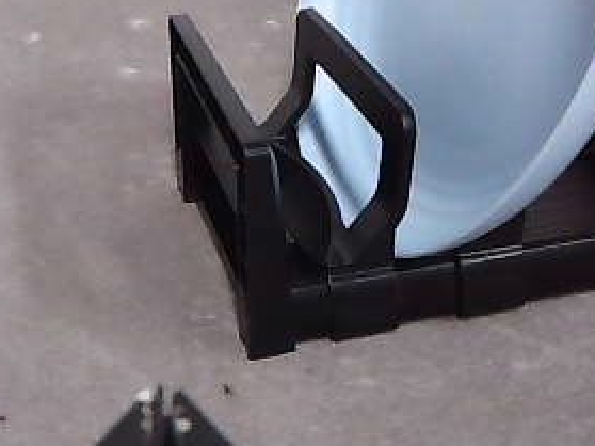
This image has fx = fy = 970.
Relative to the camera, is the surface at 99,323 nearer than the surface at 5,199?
yes
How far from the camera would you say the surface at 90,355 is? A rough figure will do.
0.32 metres
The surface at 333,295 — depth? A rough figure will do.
0.32 metres
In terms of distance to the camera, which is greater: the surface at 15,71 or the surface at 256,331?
the surface at 15,71
